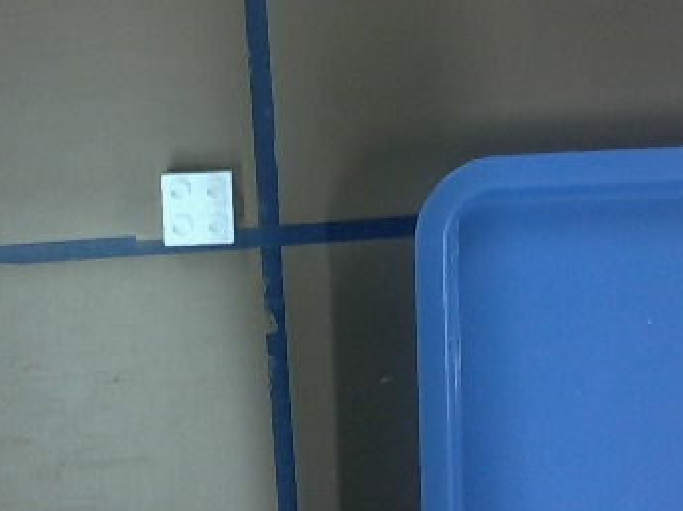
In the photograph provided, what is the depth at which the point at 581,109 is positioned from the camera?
0.437 meters

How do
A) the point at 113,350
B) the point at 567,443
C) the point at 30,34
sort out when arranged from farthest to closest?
the point at 567,443 → the point at 113,350 → the point at 30,34

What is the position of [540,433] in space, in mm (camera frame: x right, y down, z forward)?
(95, 86, 460)

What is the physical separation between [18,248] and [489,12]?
0.245m

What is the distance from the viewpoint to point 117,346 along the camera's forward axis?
0.433 m

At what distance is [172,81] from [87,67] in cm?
4.0

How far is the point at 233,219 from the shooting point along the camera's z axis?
1.348 ft

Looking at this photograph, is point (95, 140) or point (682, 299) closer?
point (95, 140)

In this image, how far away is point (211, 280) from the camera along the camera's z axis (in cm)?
43.2

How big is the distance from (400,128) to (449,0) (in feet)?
0.204

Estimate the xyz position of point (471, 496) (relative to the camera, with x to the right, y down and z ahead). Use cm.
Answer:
(6.3, 11.8, 46.2)

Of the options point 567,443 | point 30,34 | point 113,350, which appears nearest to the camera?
point 30,34

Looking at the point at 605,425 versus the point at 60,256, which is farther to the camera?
the point at 605,425

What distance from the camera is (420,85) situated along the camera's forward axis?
0.427 meters

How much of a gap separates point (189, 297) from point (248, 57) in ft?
0.383

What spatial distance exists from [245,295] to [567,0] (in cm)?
20.2

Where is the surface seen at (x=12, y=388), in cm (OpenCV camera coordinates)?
(-15.9, 6.5, 43.1)

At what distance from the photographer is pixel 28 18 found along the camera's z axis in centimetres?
40.2

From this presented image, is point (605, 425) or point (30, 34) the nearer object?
point (30, 34)

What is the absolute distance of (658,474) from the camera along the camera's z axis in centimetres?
47.0

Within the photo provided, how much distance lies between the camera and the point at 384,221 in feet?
1.430

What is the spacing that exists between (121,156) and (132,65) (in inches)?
1.67

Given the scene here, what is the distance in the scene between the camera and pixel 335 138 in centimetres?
42.7
